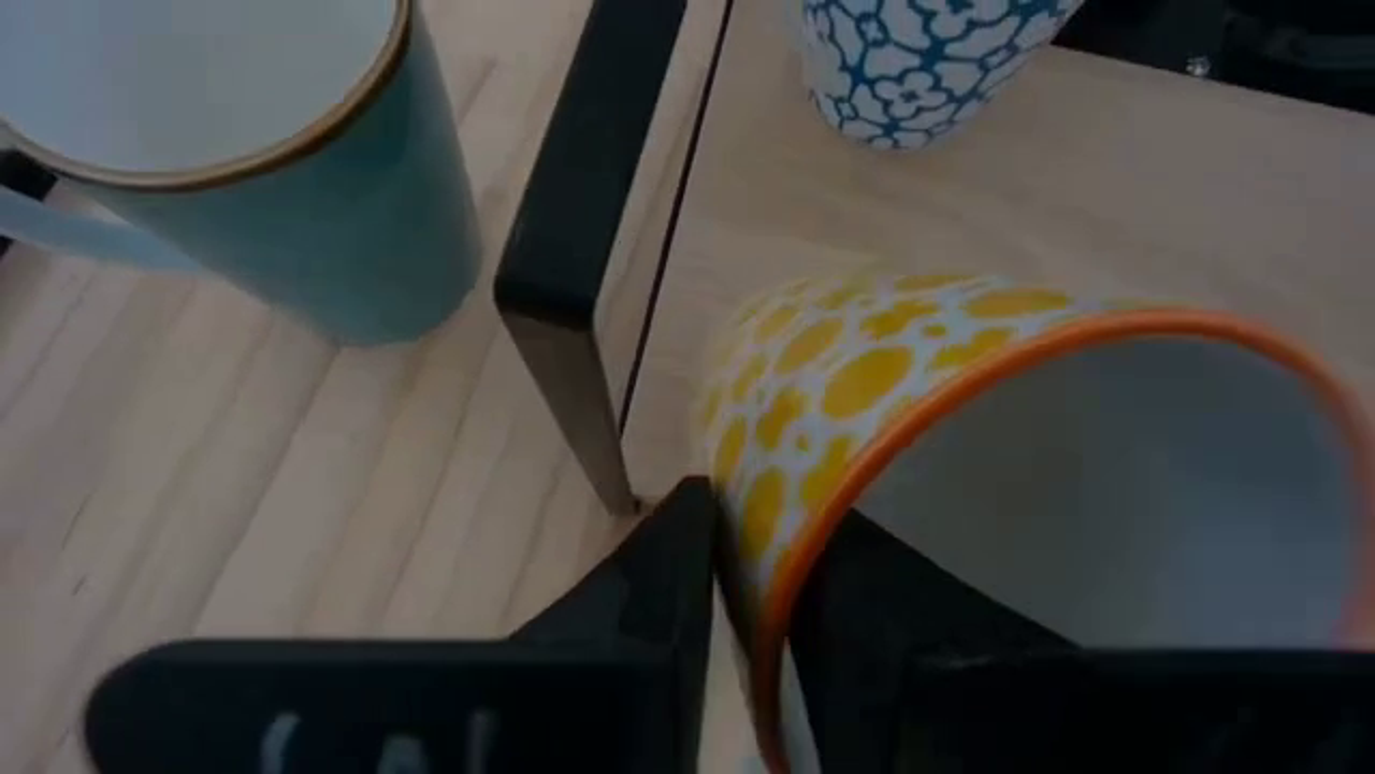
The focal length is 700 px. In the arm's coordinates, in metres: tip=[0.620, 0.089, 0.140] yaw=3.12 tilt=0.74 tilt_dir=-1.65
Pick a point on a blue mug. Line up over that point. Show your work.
Blue mug: at (241, 119)
Going straight down, the gripper lands at: (756, 515)
Offset right in the picture ≈ -0.107 m
Offset up in the picture ≈ 0.087 m
Picture right, in the arm's axes = (cos(yaw), sin(yaw)) = (cos(3.12), sin(3.12)) = (-1.000, 0.022)
Picture up, in the arm's axes = (-sin(yaw), cos(yaw)) = (-0.022, -1.000)
Move = offset right × picture right + offset up × picture up = -0.107 × (-1.000, 0.022) + 0.087 × (-0.022, -1.000) = (0.105, -0.089) m
Goal = tip + move = (0.620, 0.089) + (0.105, -0.089) = (0.725, 0.000) m
Length of the move = √(0.105² + (-0.089)²) = 0.138 m
Lined up before moving (within 0.02 m)? 0.138 ≥ 0.02, so no
